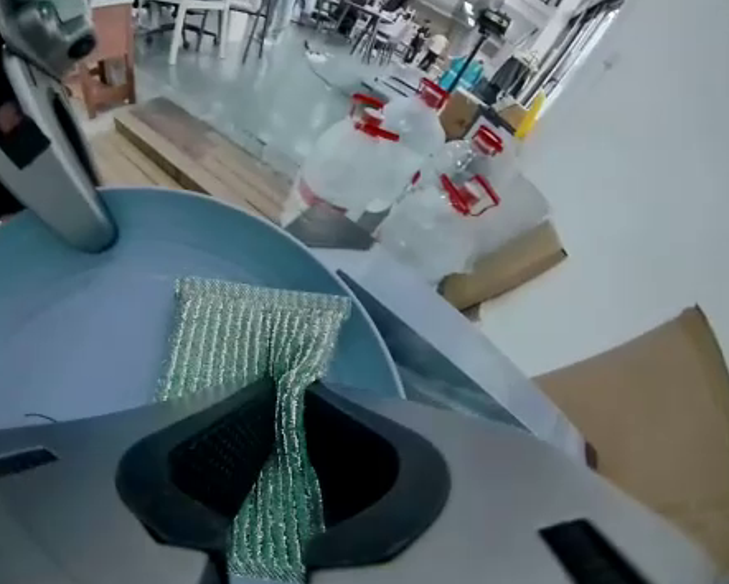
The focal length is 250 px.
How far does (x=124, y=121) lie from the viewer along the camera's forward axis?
0.693 metres

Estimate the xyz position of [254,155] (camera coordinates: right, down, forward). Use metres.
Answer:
(-0.502, -0.652, 0.996)

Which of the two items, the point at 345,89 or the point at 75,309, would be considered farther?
the point at 345,89

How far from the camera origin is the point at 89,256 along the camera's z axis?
3.10 inches

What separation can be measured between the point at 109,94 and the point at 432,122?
1.826 metres

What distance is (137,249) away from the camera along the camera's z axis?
0.097 meters

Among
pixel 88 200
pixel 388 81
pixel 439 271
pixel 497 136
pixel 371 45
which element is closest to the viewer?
pixel 88 200

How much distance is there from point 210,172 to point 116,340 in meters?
1.068

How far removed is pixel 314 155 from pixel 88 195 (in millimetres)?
715

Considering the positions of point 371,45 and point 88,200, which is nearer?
point 88,200

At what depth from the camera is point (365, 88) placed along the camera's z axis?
1640 millimetres

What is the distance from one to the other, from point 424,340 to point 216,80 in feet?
6.497

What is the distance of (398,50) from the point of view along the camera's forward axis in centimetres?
279.7

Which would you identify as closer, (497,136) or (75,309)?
(75,309)

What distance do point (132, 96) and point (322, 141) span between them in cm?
143.0

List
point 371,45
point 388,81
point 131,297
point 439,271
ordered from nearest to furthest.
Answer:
point 131,297, point 439,271, point 388,81, point 371,45

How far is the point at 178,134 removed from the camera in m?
0.833

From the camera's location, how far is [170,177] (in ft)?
2.673

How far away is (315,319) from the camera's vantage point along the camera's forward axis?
0.394 ft

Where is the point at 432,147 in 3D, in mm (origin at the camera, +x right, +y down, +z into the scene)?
(267, -501, 820)

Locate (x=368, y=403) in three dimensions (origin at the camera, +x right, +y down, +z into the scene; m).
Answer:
(0.003, 0.041, 0.091)

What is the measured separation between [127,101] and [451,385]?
2000 mm

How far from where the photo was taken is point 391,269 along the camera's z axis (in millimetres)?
204
